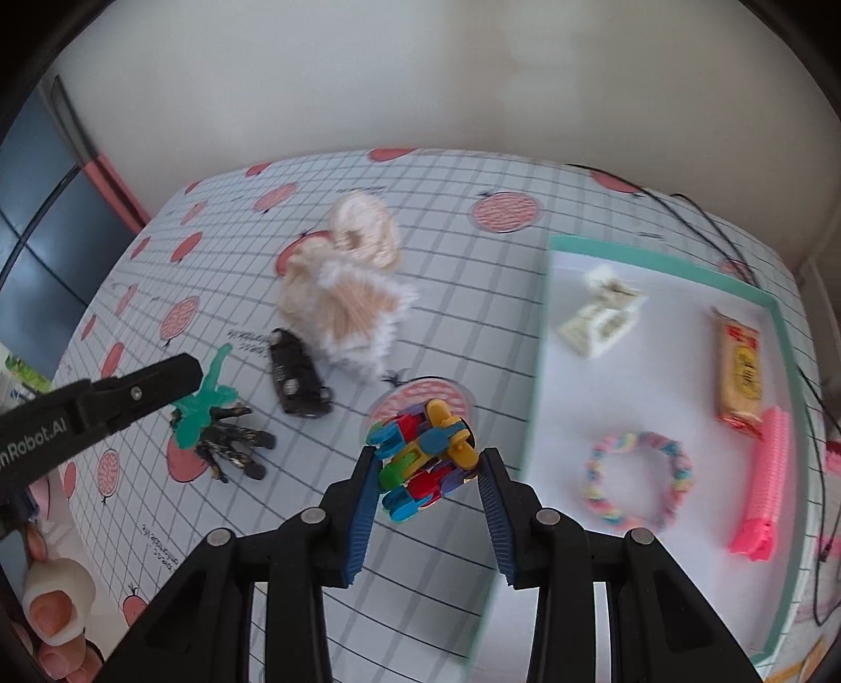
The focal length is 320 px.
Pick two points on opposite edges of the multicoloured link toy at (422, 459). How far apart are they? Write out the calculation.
Physical size ≈ 3.6 cm
Opposite edges: (398, 412), (441, 496)
Size in pixels = sqrt((441 - 398)^2 + (496 - 412)^2) = 94 px
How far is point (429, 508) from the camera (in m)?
0.172
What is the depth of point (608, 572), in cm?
6.2
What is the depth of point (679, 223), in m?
0.236
